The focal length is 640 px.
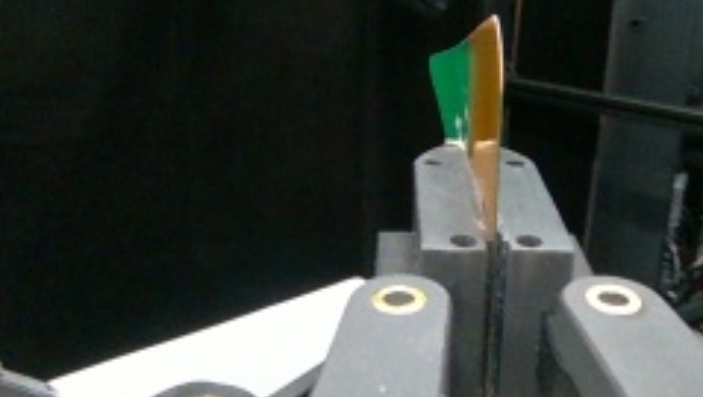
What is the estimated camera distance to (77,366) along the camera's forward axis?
4.375 feet

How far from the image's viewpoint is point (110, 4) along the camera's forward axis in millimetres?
1178

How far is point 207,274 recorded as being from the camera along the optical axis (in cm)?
141.1

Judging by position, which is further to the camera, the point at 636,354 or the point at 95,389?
the point at 95,389

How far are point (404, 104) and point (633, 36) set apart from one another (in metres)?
0.57

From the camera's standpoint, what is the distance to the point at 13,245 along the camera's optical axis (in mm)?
1215

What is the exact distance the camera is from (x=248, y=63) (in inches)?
52.32

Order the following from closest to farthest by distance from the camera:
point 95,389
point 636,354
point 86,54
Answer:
point 636,354 < point 95,389 < point 86,54

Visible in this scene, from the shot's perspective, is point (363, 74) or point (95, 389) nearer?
point (95, 389)

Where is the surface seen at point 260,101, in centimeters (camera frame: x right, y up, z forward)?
(-18.8, 20.5, 136.3)

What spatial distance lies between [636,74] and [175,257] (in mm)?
1138

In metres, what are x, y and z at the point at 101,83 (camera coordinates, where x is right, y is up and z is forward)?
(-0.455, 0.212, 1.211)

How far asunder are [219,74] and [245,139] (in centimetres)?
14.6

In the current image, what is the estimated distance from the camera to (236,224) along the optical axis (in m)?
1.41

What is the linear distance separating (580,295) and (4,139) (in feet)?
4.14

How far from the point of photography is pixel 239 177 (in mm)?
1388

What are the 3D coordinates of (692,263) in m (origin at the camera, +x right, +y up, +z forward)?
(0.995, -0.190, 1.777)

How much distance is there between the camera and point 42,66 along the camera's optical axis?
3.795 feet

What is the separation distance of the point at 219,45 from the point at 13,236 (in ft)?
1.69

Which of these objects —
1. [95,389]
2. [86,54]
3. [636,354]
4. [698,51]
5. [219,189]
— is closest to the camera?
[636,354]

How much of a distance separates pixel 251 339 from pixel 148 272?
785 millimetres

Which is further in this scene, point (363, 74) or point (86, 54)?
point (363, 74)

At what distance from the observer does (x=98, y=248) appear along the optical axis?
1288 millimetres
